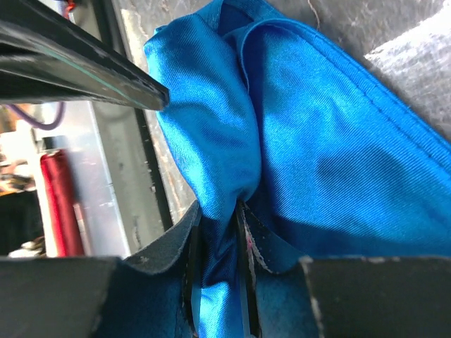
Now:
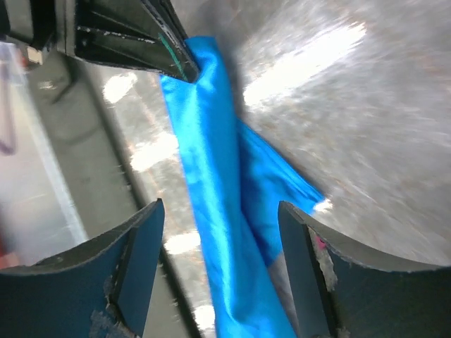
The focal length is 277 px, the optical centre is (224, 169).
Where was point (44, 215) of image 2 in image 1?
[95, 183]
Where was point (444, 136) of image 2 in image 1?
out of view
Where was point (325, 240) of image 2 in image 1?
on the gripper
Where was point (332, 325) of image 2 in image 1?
on the gripper
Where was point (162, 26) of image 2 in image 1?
moved
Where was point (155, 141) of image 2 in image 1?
hidden
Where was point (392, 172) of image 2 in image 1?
out of view
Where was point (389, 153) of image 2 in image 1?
out of view
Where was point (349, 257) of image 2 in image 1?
on the gripper
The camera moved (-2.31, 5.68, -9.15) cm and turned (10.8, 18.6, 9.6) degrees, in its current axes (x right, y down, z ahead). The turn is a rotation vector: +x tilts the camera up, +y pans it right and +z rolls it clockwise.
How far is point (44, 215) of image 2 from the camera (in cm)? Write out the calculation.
In image 1: (95, 183)
Lens distortion: small
With the camera's turn undone = (95, 183) rotated by (-10.8, -18.6, -9.6) degrees = (-37, 285)
Parallax in x = -37 − 44 = -81 px
Pixels from centre = -37 − 224 = -261 px
Depth = (focal length × move right − pixels from centre × move ahead) / parallax = (277 × (-2.31) − (-261) × (-9.15)) / (-81) = (-639.87 − 2388.15) / (-81) = -3028.02 / (-81) = 37.4 cm
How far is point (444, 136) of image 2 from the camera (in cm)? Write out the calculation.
In image 1: out of view, so can't triangulate
Depth by eye ≈ 15.3 cm
